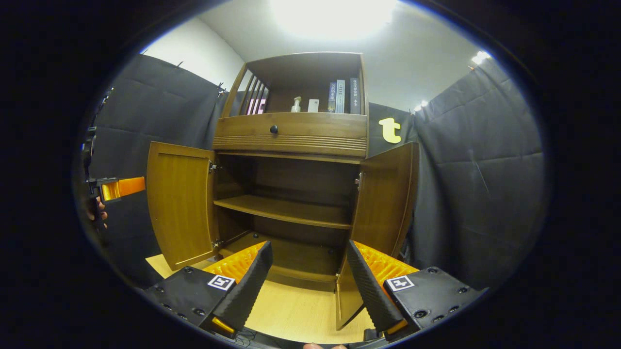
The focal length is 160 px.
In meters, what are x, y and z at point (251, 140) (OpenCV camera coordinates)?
(-0.212, -0.151, 0.506)

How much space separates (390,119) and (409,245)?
3.837 feet

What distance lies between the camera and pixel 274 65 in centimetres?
59.2

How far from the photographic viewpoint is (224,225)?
64.0 centimetres

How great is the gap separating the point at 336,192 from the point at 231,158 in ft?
1.93

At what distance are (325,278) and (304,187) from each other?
1.802 ft

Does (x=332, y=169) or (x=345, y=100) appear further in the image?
(x=332, y=169)

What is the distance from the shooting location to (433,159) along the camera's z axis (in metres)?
0.84

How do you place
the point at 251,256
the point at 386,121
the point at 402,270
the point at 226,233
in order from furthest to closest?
the point at 386,121 → the point at 226,233 → the point at 251,256 → the point at 402,270

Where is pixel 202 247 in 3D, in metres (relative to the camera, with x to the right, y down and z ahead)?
(-0.487, 0.352, 0.497)

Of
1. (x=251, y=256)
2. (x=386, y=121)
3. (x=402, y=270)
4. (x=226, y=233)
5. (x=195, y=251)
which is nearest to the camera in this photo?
(x=402, y=270)

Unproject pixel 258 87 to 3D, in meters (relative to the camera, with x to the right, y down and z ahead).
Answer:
(-0.322, -0.628, 0.748)

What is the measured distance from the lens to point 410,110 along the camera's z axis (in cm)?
112.8

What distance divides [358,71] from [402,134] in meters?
0.85

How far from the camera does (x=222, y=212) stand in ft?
2.08

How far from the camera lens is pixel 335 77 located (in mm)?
638

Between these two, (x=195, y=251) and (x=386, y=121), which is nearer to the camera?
(x=195, y=251)

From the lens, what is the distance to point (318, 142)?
460mm

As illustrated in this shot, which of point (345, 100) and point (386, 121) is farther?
point (386, 121)

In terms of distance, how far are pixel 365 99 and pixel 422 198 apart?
0.88 metres

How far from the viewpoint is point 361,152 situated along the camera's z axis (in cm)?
43.2

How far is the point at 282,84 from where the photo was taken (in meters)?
0.77

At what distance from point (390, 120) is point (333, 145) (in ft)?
3.45
